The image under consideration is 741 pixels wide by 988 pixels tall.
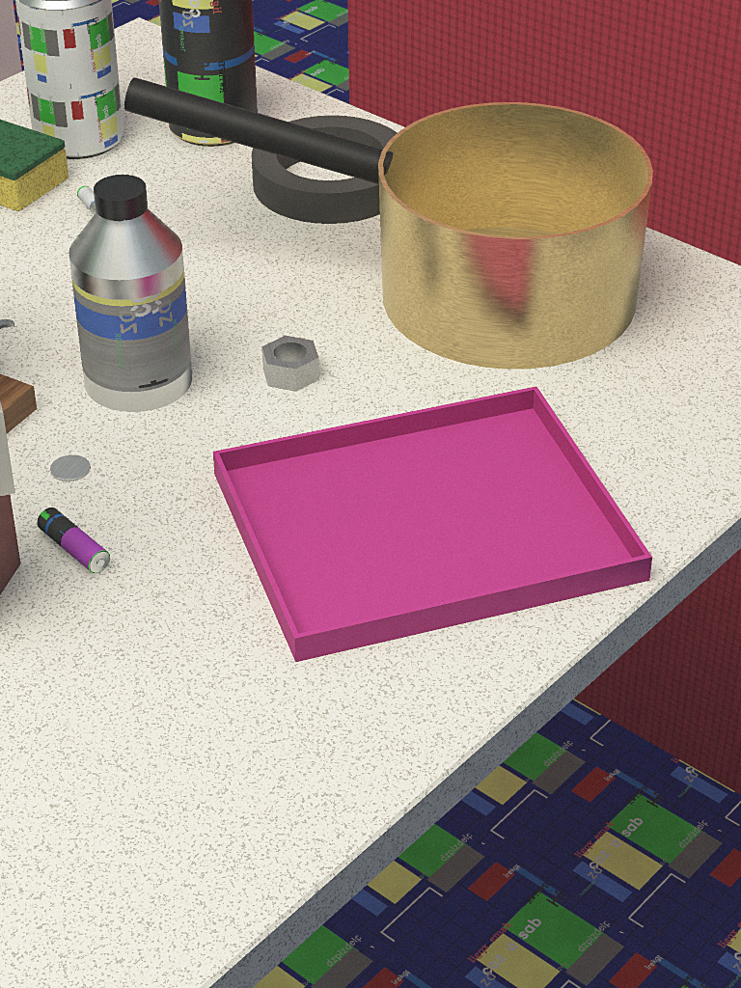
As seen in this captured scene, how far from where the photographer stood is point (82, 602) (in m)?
1.04

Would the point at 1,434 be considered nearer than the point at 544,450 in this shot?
Yes

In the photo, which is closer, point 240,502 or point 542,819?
point 240,502

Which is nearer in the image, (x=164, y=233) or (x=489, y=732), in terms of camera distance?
(x=489, y=732)

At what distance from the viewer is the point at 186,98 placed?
4.054 feet

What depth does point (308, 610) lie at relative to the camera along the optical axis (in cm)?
103.4

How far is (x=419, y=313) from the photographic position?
3.978ft

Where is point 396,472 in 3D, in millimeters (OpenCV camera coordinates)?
(15, -12, 1125)

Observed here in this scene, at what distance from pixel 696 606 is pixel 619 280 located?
29.57 inches

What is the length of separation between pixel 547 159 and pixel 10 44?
649 millimetres

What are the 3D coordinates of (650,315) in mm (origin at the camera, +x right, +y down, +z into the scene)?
(180, -114, 1254)

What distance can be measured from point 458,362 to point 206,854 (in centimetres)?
41.6

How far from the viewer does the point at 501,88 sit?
173.6cm

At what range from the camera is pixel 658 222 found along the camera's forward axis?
5.540 ft

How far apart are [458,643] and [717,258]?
416 mm

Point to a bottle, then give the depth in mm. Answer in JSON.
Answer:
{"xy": [130, 301], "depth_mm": 1127}

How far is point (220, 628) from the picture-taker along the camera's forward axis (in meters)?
1.03

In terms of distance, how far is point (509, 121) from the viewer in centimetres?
128.4

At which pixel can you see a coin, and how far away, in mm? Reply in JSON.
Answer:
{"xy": [69, 468], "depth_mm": 1131}
